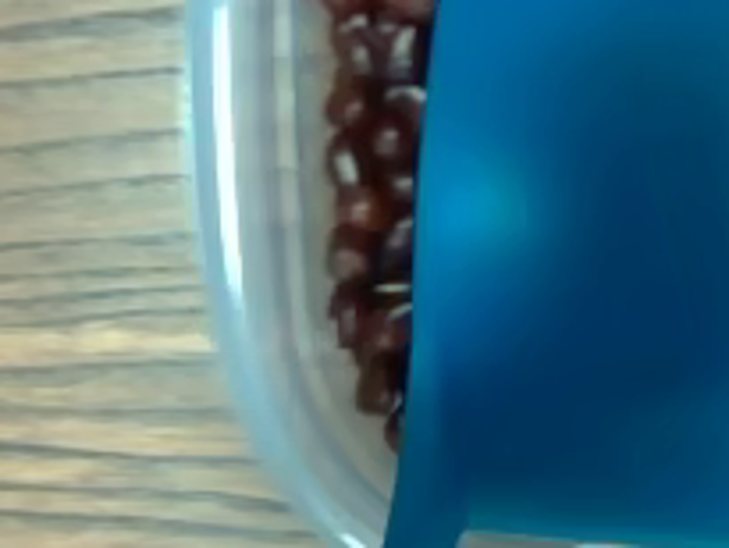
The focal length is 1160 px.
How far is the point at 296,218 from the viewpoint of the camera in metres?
0.194

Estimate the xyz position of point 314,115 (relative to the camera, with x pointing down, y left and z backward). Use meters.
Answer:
(-0.026, 0.008, -0.190)

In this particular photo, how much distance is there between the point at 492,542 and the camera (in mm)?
201

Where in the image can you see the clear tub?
(254, 375)

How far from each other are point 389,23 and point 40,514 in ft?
0.349

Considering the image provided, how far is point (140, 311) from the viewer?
0.653ft

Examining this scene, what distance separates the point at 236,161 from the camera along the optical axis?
0.632 ft

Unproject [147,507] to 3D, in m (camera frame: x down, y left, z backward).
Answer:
(0.041, 0.038, -0.205)

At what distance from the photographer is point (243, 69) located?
0.622 ft

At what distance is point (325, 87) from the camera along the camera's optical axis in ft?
0.618

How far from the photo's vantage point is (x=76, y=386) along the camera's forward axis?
0.664ft

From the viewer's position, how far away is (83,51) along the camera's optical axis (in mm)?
192
